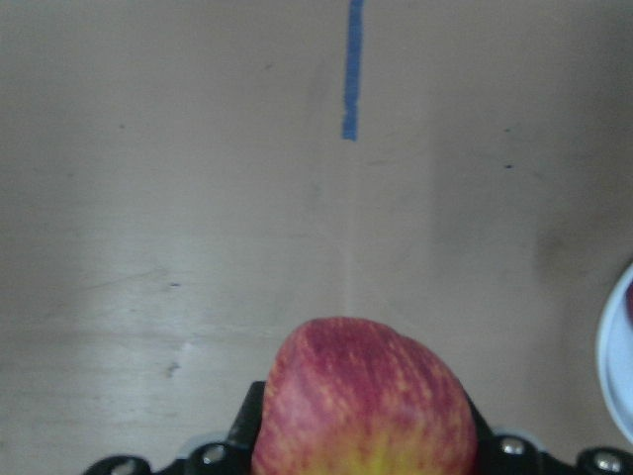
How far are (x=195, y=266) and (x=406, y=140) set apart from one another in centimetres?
16.7

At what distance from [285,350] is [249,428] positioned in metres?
0.027

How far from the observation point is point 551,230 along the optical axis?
1.028 ft

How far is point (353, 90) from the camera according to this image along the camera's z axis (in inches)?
11.89

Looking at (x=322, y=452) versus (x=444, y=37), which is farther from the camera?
(x=444, y=37)

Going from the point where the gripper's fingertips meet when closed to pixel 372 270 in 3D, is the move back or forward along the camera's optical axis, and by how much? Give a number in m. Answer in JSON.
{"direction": "forward", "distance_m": 0.156}

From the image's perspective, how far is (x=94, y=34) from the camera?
297 millimetres

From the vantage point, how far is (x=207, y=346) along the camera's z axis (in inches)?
12.70

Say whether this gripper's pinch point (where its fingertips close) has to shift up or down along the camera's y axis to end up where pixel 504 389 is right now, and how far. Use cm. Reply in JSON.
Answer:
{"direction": "down", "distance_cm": 5.0}

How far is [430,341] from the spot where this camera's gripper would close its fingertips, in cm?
17.6

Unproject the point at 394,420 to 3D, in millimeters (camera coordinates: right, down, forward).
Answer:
(18, 43, 110)

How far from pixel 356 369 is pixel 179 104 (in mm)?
242

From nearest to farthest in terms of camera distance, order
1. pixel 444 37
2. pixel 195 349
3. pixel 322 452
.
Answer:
pixel 322 452 → pixel 444 37 → pixel 195 349

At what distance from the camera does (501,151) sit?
1.007 feet

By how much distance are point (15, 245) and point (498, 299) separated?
0.335 metres

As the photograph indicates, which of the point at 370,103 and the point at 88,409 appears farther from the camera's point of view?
the point at 88,409

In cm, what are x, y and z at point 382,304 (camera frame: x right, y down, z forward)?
(4.5, 4.5, 31.9)

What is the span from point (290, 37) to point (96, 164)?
0.505ft

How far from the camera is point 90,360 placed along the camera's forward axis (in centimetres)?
32.3

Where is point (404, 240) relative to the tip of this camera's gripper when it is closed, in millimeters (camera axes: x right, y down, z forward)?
(47, -56, 154)

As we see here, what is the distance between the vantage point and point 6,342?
322 mm

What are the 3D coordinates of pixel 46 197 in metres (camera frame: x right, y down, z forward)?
(-0.183, -0.028, 0.310)

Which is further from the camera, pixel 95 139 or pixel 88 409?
pixel 88 409

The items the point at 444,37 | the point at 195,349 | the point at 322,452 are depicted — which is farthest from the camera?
the point at 195,349

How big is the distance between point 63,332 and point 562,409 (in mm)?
359

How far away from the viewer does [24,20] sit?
0.972 feet

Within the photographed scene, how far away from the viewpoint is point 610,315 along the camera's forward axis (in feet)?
1.013
